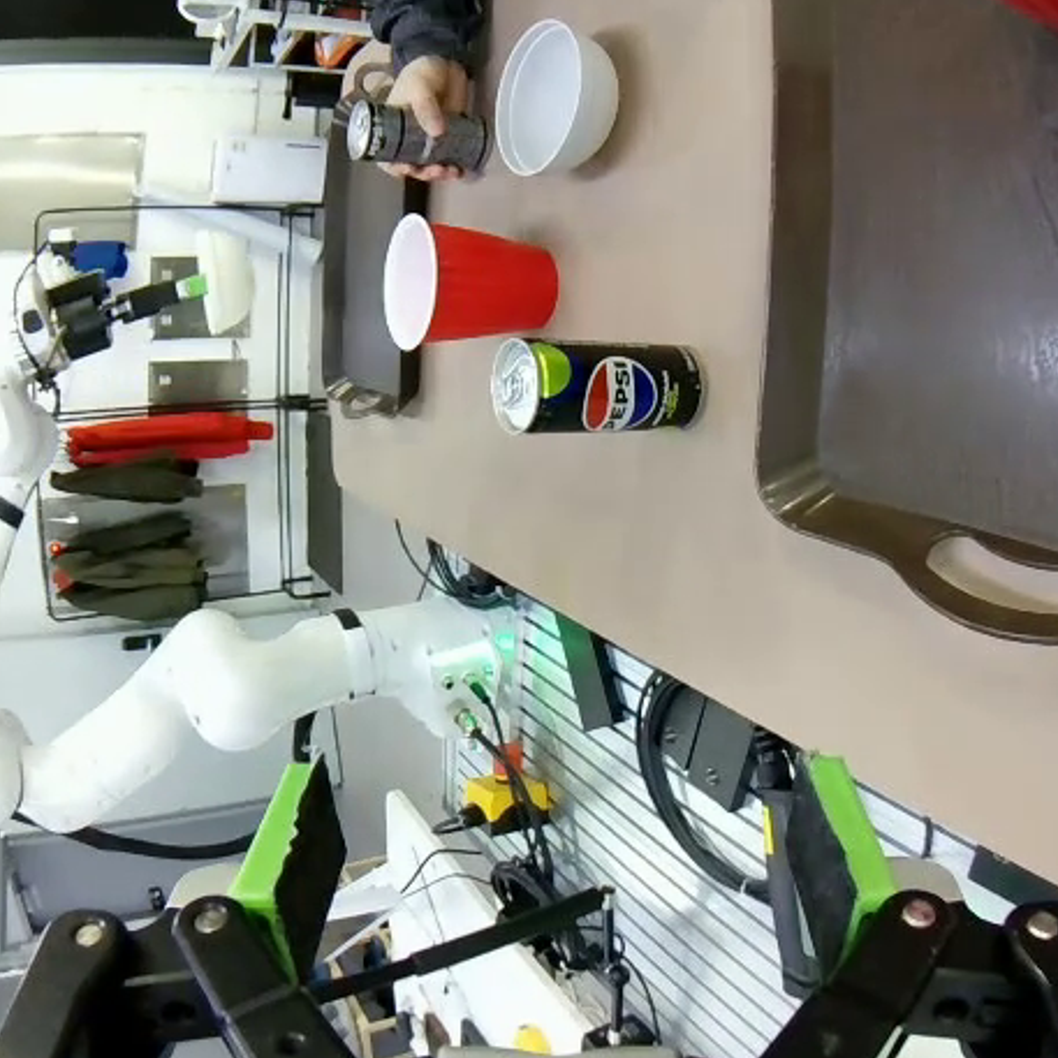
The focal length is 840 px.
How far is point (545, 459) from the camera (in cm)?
64.6
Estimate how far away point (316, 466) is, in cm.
470.7
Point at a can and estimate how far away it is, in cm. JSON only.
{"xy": [549, 385], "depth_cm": 42.3}
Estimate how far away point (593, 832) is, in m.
0.919
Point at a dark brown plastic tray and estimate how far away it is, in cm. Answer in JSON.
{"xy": [1022, 359], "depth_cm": 30.2}
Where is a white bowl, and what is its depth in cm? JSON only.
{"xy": [549, 93], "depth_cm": 55.6}
